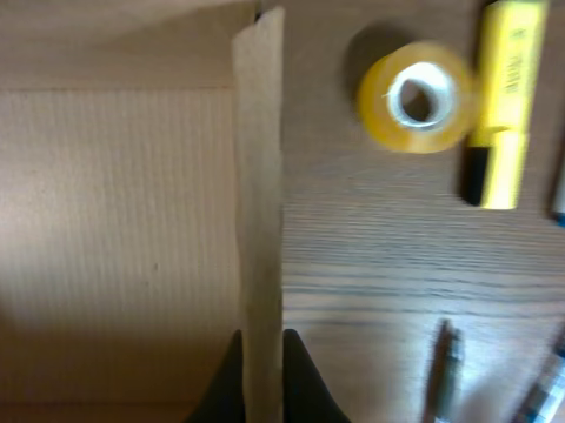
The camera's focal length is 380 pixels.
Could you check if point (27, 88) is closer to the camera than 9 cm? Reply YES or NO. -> NO
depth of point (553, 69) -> I'd estimate 22.5 cm.
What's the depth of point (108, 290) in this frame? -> Roughly 20.7 cm.
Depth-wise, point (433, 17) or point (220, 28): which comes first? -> Point (220, 28) is in front.
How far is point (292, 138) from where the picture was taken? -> It's roughly 20.8 cm from the lens.
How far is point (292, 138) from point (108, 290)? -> I get 13.1 cm.
